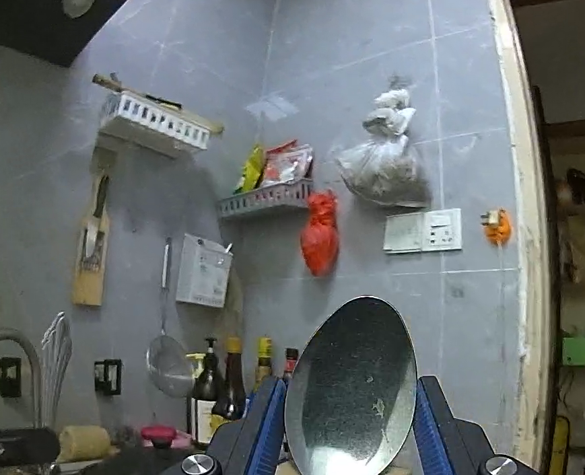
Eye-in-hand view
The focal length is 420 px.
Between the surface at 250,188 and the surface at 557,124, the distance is 1.620 m.
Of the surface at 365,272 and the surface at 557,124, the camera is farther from the surface at 557,124.
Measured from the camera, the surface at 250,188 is 1.068 m away.
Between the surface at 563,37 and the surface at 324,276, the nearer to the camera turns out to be the surface at 324,276.
